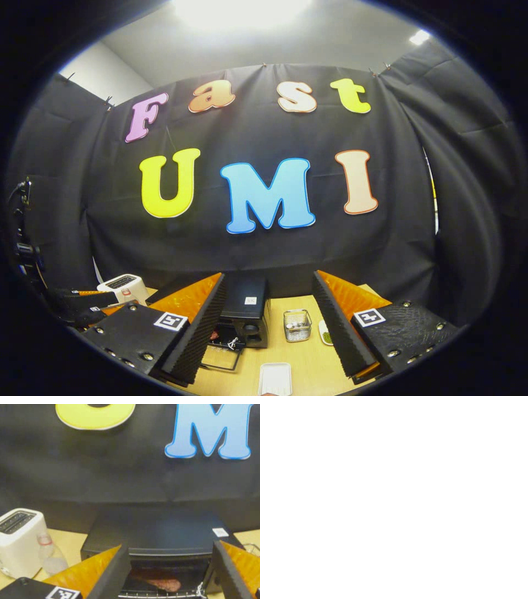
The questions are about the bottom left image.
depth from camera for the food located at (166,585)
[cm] 40.4 centimetres.
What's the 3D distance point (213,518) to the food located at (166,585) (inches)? 9.6 inches.
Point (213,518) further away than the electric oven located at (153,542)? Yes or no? Yes.
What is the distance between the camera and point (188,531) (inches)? 17.1 inches.
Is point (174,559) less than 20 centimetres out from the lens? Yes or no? No.
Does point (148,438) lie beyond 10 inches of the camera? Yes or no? Yes.
